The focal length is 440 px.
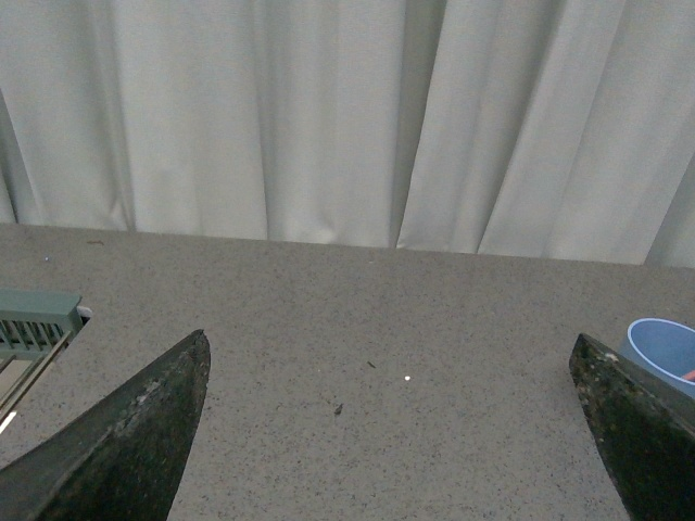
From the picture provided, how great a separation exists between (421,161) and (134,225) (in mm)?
449

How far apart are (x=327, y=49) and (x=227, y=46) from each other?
0.12 m

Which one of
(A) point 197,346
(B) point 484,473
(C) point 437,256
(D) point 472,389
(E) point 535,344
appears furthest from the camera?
(C) point 437,256

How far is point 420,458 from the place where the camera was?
379 millimetres

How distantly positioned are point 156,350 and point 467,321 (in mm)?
364

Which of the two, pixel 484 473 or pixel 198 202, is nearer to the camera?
pixel 484 473

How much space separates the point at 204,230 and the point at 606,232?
61.1cm

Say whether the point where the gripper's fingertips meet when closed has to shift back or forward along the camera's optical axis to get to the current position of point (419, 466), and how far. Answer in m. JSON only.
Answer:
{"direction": "forward", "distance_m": 0.271}

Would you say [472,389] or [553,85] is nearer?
[472,389]

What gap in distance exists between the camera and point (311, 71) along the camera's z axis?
54.2 centimetres

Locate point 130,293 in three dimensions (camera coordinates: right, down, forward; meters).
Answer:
(-0.273, 0.034, 0.545)

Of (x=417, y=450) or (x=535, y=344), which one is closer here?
(x=417, y=450)

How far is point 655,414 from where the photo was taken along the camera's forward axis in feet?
0.24

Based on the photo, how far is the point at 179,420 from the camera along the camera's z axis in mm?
84

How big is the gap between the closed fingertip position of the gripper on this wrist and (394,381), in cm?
36.3

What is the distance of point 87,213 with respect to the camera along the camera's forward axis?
2.140 feet

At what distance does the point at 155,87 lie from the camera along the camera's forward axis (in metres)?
0.55

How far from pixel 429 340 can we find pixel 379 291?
0.347 feet

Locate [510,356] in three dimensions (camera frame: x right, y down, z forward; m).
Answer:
(0.187, 0.102, 0.493)

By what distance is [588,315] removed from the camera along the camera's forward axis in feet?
1.87

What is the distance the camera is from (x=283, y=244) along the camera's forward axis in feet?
2.17

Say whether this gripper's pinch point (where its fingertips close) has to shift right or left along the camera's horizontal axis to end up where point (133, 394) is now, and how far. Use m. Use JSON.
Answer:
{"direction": "left", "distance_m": 0.046}

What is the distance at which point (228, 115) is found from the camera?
0.56m

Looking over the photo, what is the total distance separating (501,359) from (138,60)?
0.56m

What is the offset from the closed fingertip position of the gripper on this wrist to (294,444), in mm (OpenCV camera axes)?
(-55, 135, 279)

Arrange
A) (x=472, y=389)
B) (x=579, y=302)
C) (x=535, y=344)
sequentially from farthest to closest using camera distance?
1. (x=579, y=302)
2. (x=535, y=344)
3. (x=472, y=389)

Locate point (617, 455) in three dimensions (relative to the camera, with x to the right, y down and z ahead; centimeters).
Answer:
(5.2, 3.7, 8.3)
